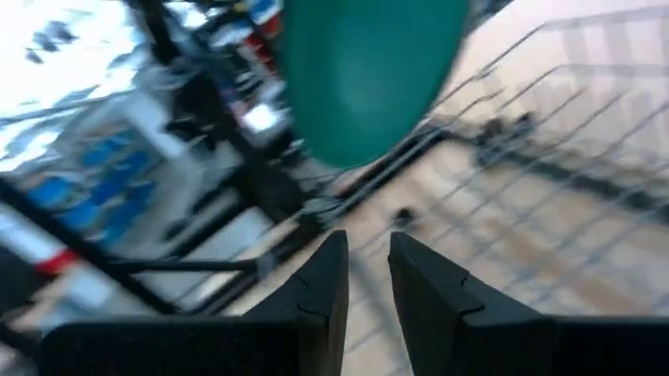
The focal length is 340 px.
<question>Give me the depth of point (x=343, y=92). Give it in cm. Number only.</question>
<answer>23.5</answer>
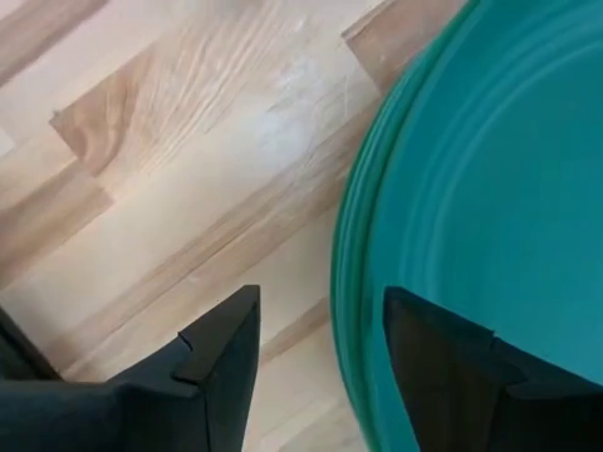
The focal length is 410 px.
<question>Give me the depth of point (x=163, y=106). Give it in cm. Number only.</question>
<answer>17.2</answer>
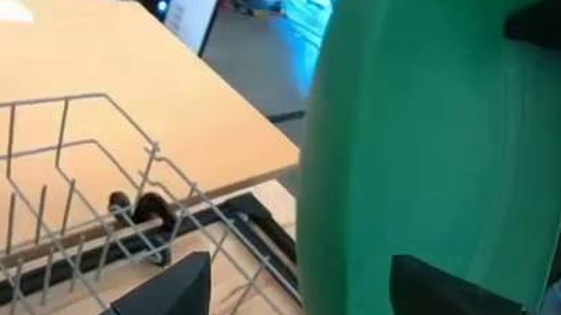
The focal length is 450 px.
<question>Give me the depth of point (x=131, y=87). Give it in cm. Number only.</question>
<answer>94.9</answer>
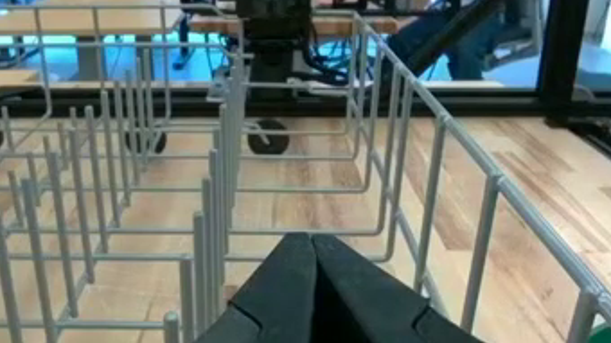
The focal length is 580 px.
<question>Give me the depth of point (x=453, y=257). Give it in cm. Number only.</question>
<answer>41.1</answer>
